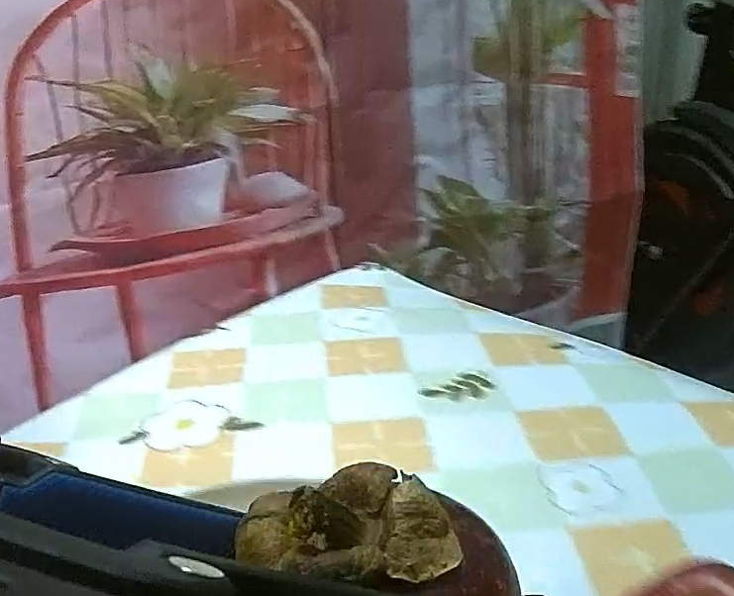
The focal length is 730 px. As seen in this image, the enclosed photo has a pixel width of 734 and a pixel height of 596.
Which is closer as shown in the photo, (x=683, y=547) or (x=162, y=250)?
(x=683, y=547)

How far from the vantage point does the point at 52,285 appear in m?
0.87

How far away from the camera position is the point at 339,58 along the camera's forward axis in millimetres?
922

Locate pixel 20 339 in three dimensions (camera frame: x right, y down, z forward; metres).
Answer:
(-0.442, 0.040, 0.874)

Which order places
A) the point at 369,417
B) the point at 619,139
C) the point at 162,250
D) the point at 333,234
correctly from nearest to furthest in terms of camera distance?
the point at 369,417 < the point at 162,250 < the point at 333,234 < the point at 619,139

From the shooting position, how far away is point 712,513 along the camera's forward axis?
337 millimetres

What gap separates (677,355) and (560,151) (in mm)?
449

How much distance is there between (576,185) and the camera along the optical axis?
1108 mm

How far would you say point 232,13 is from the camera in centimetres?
84.7

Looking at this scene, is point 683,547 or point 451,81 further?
point 451,81

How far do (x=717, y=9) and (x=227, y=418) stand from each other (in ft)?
3.35

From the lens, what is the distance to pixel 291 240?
3.215 ft

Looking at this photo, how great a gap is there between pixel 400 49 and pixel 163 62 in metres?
0.31

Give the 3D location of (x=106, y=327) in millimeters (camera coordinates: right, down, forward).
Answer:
(-336, 30, 920)

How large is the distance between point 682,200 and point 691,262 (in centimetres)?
10.7

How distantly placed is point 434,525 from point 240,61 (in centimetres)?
83.5

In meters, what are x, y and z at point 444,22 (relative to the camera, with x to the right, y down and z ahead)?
(0.102, -0.376, 0.952)

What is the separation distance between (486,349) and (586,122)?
69.1 centimetres

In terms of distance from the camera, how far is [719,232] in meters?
1.09

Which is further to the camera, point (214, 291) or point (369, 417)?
point (214, 291)

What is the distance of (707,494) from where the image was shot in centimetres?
35.0

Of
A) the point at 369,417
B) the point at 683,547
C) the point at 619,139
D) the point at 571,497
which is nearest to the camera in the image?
the point at 683,547

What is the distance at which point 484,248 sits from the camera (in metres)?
1.09
